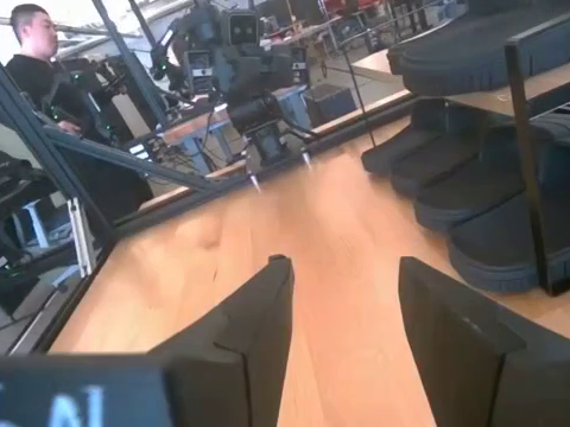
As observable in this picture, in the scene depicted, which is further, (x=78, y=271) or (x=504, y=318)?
(x=78, y=271)

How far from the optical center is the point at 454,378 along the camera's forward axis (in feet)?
0.237

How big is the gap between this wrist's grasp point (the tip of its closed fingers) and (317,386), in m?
0.199

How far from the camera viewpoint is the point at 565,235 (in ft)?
0.873

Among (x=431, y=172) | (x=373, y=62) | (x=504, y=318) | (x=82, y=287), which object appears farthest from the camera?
(x=82, y=287)

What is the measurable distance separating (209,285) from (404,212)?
0.803 feet

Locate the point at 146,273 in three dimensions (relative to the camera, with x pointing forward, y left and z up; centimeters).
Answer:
(58.5, 20.2, -8.8)

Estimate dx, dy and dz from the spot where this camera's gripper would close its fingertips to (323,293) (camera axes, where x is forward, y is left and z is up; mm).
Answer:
(259, -18, -58)

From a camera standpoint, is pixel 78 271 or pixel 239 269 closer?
pixel 239 269

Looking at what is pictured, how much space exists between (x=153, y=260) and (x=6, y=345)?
228 mm

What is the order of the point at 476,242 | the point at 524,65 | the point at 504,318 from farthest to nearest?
the point at 476,242 → the point at 524,65 → the point at 504,318

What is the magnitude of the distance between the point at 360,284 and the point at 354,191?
0.670 ft

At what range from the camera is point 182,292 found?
486mm

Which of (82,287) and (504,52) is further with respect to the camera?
(82,287)

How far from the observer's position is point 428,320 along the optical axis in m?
0.084

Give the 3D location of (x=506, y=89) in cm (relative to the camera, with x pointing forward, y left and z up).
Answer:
(22.0, -13.3, 7.4)

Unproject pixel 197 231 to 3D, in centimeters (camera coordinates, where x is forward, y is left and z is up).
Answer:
(64.3, 14.1, -3.0)

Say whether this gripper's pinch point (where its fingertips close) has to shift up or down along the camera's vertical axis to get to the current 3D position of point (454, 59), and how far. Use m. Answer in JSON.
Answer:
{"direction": "up", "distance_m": 0.112}

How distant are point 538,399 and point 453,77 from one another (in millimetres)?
222

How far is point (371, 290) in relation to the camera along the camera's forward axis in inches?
13.46

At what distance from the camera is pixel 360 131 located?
0.731 meters

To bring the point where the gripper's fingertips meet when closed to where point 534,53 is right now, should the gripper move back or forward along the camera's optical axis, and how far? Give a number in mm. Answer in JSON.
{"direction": "forward", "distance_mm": 102}

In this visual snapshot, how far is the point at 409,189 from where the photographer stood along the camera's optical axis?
0.441m

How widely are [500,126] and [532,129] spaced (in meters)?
0.211

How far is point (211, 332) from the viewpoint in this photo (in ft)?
0.204

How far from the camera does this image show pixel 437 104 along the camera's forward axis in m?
0.527

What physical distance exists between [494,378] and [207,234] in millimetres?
582
